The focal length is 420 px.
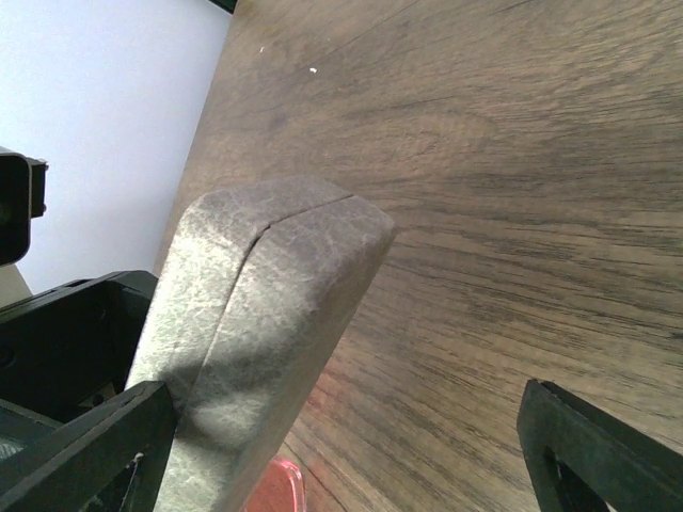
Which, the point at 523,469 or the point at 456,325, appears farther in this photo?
the point at 456,325

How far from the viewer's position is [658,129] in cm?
13.9

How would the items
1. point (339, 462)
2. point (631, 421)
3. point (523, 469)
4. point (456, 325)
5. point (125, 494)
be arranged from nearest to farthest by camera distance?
point (125, 494) → point (631, 421) → point (523, 469) → point (456, 325) → point (339, 462)

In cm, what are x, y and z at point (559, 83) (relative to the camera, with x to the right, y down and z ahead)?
(9.3, -7.2, 17.3)

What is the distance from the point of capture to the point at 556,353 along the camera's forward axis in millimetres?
147

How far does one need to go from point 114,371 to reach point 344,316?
0.431ft

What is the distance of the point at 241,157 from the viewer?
0.473m

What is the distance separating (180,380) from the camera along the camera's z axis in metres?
0.089

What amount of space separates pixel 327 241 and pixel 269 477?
229 millimetres

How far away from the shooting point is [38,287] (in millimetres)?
641

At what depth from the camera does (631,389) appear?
0.126 meters

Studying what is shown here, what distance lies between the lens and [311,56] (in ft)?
1.289

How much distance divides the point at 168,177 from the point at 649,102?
2.364ft

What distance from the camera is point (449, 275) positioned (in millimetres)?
194

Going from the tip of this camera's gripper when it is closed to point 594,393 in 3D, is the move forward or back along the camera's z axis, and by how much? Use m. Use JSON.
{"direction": "forward", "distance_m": 0.039}

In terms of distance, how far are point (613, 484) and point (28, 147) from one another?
2.547 ft

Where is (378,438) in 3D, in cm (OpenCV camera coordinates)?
(1.9, 9.0, 20.3)

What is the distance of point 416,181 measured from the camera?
22.9 centimetres

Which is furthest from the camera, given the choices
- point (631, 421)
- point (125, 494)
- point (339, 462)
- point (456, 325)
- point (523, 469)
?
point (339, 462)

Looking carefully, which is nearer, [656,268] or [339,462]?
[656,268]

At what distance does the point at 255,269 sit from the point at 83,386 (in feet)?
0.461

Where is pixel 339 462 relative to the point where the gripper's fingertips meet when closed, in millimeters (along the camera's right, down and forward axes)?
(-1, 75, 125)

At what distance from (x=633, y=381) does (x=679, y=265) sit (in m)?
0.038

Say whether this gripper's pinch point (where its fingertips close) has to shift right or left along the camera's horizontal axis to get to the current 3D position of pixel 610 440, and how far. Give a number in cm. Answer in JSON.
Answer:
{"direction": "right", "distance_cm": 4.3}

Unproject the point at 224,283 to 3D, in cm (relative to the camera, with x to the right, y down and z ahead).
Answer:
(-2.2, 0.5, 8.0)

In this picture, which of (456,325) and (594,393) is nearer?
(594,393)

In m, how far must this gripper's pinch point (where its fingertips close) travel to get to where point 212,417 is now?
0.029
